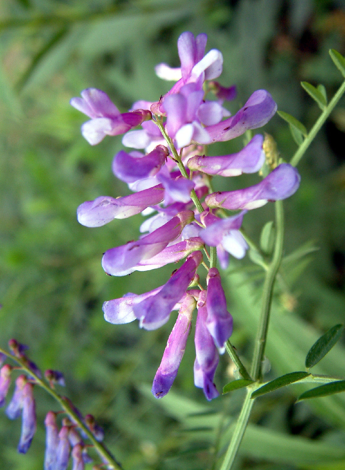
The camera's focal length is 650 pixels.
1. Depth reading at the curved flower tube near (259,191)?
9.2cm
2. Distance of the green stem near (268,293) from camera < 6.3cm?
nope
3. Where along the depth axis is pixel (219,301), counting from the camera?
9.0cm
4. How far from the camera would you say the purple flower near (205,352) is?
9.0cm
5. Distance, the curved flower tube near (259,191) to the purple flower near (205,352)?
2.4cm
6. What's the distance to pixel (135,164) from the camera position?
9.1cm
7. Tell me how far into the scene pixel (206,340) sits, measured from the camera.
9.2cm
8. Work out how far pixel (123,171) is from the camera's viewpoint.
9.0cm
